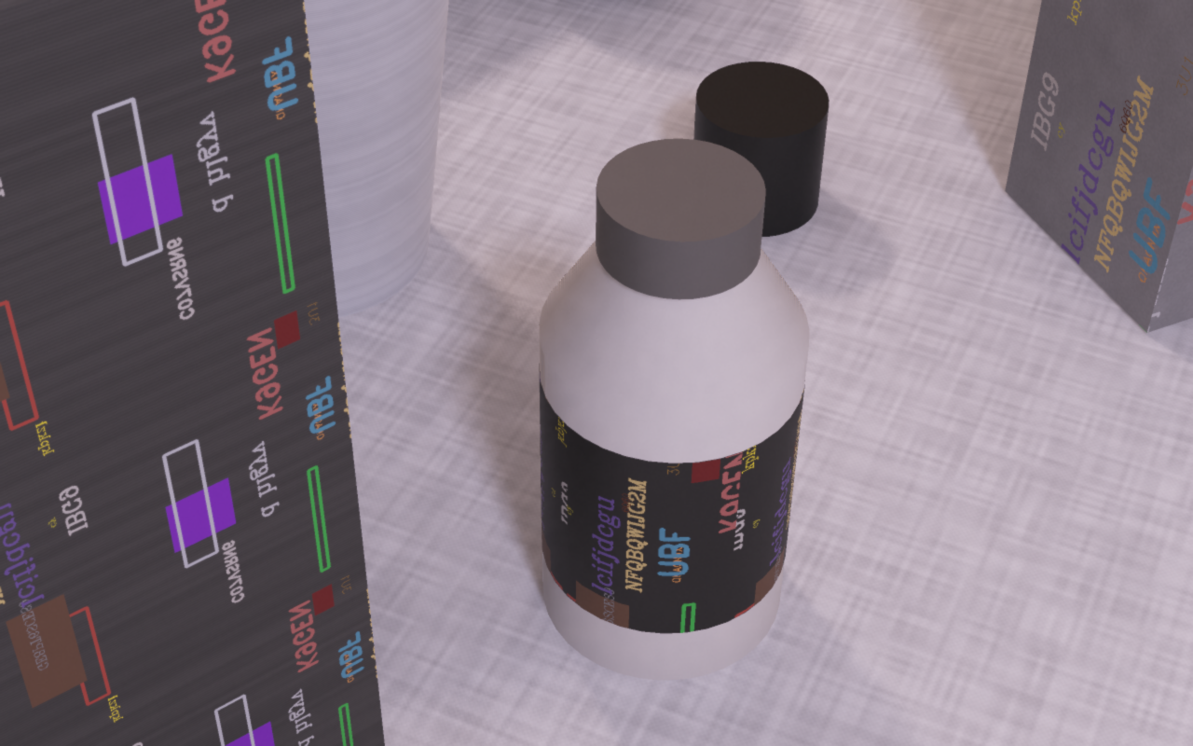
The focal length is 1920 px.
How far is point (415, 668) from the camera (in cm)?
39.5
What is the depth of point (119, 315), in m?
0.268
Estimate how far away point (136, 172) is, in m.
0.256
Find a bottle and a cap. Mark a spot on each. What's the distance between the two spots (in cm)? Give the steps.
Bottle: pixel (669, 419), depth ≈ 34.3 cm
Cap: pixel (770, 132), depth ≈ 47.9 cm
Gap in the image plane ≈ 7.5 cm
Depth gap = 47.9 − 34.3 = 13.6 cm
Straight-line distance = √(gap in the image plane² + depth gap²) = √(7.5² + 13.6²) = 15.5 cm
